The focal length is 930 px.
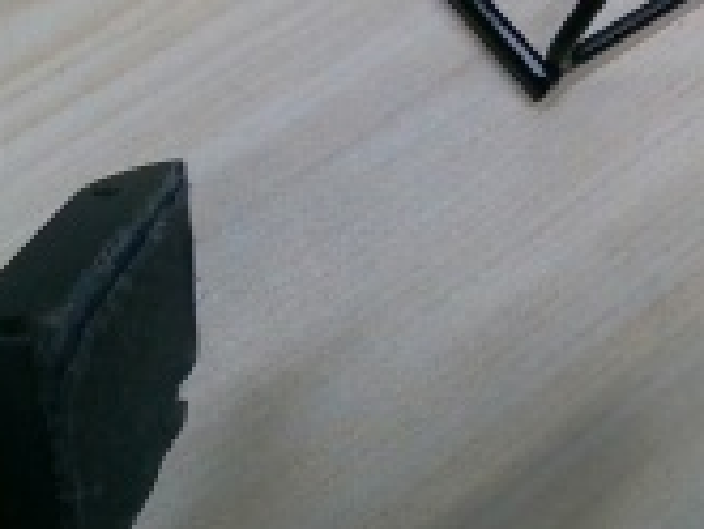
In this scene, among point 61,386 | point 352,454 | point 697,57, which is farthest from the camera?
point 697,57

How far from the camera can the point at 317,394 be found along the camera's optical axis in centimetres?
12.8

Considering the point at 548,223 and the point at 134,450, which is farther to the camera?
the point at 548,223

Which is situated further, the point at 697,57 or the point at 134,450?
the point at 697,57

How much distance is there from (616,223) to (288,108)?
0.05 metres

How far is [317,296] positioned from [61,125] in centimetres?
4.8

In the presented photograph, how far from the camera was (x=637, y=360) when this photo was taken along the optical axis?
0.13m

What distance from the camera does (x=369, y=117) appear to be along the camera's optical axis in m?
0.14

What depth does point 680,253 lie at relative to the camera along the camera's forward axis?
0.13 m

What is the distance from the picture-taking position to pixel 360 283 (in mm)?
133

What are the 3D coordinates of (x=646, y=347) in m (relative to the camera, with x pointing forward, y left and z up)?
(0.129, -0.041, -0.012)

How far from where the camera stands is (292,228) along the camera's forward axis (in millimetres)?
136

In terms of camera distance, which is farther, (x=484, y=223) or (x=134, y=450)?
(x=484, y=223)

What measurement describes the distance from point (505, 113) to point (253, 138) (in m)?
0.04

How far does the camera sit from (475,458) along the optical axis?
12.4cm

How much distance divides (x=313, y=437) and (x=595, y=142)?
0.202 feet

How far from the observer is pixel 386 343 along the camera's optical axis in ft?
0.43

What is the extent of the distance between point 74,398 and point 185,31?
0.09 metres

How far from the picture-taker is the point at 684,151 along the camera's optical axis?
141mm

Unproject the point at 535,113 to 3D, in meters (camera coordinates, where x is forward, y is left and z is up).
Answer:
(0.143, -0.029, 0.024)

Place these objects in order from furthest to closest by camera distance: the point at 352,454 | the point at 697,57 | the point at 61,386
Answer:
the point at 697,57 > the point at 352,454 > the point at 61,386

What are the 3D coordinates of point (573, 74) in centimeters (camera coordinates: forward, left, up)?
(14.6, -3.6, 3.1)
